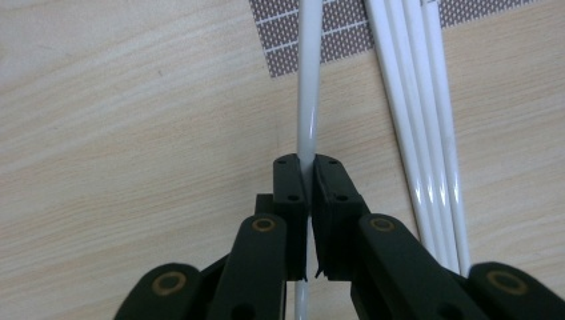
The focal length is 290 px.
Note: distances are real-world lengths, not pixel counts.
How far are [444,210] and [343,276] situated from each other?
96 mm

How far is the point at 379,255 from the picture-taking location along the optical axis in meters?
0.061

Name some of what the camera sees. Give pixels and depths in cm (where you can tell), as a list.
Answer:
- striped placemat [293,40]
- wooden table [133,134]: 13.7 cm

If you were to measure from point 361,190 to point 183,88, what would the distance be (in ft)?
0.331

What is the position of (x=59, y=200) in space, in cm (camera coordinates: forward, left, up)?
(14.2, 11.0, -2.0)

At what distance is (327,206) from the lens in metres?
0.077

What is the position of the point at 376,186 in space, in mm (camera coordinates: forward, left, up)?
(149, -49, -14)

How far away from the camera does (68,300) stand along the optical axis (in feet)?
0.505

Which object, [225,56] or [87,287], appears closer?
[225,56]

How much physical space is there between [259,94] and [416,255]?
0.324ft

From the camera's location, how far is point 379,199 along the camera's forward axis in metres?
0.151

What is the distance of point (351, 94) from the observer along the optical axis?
0.138m

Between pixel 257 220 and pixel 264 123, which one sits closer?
pixel 257 220

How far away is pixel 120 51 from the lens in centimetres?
12.9

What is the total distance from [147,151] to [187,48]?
0.171 feet

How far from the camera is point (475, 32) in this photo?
134mm

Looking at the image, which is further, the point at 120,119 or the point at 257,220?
the point at 120,119

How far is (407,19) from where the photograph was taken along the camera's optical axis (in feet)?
0.412
